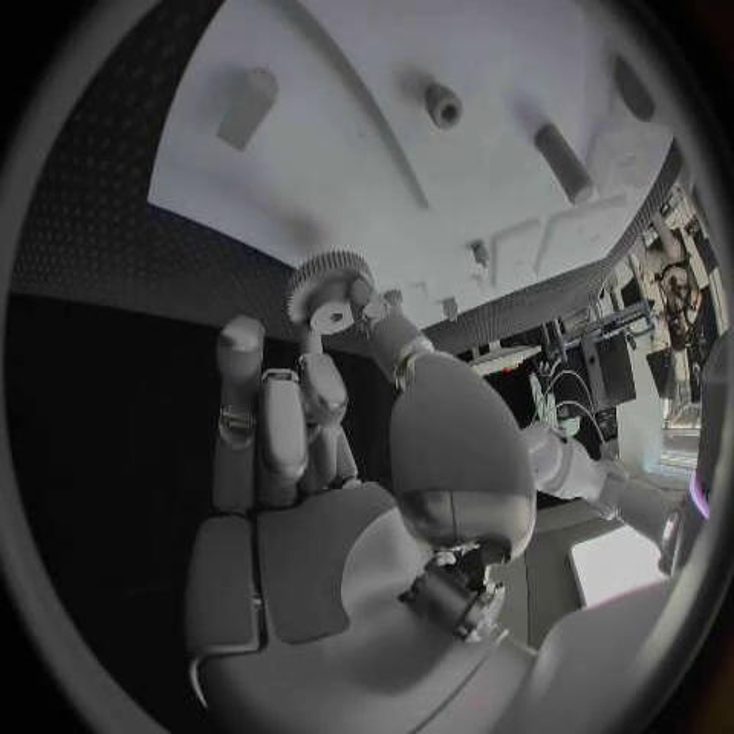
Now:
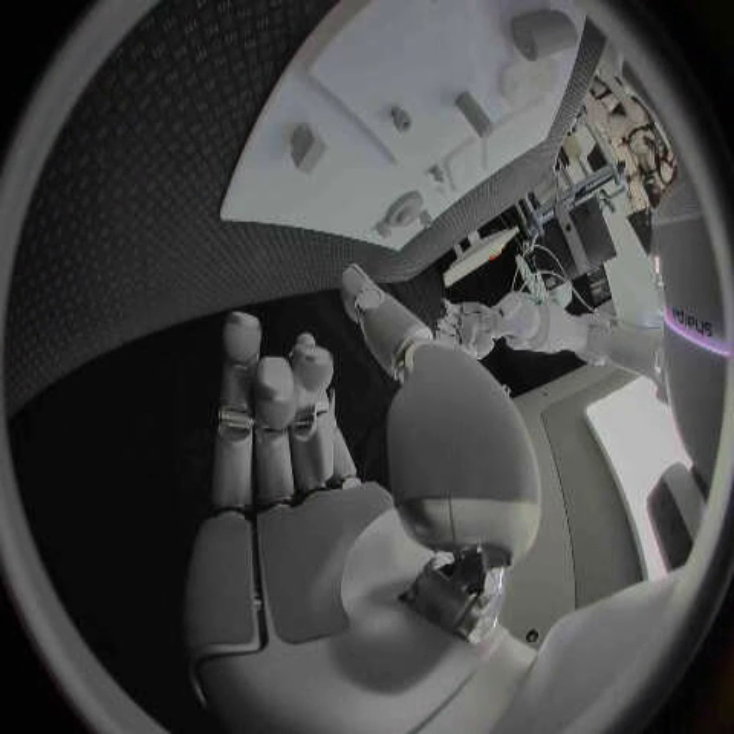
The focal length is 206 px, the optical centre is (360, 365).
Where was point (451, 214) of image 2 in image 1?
[481, 314]
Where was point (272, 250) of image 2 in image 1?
[231, 272]
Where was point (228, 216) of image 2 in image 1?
[158, 200]
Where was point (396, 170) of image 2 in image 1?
[424, 222]
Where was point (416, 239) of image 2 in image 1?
[435, 328]
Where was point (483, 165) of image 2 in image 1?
[535, 266]
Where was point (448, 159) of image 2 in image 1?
[498, 239]
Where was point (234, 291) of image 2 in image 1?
[185, 303]
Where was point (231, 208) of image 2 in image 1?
[159, 189]
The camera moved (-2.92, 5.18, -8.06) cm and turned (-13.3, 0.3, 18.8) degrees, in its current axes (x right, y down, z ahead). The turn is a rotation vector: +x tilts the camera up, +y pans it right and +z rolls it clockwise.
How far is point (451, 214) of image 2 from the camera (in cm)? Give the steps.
Match in image 1: (481, 314)
Lens distortion: too large to triangulate
Depth ≈ 40.9 cm
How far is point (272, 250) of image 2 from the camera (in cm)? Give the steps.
Match in image 1: (231, 272)
Lens distortion: too large to triangulate
Depth ≈ 21.5 cm
